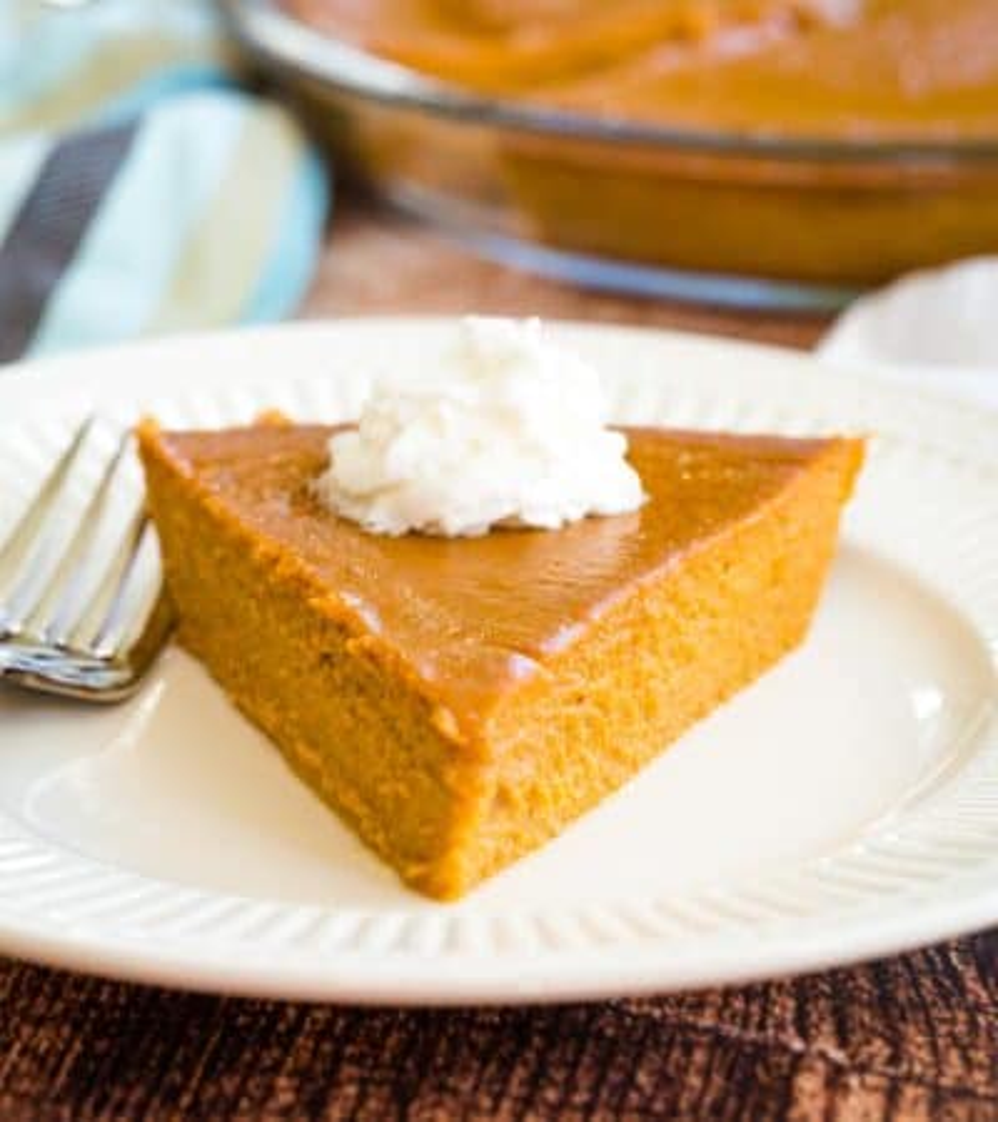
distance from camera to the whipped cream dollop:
397 mm.
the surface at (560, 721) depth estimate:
370 mm.
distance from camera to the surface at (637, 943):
328 mm.
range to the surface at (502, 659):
358 mm.
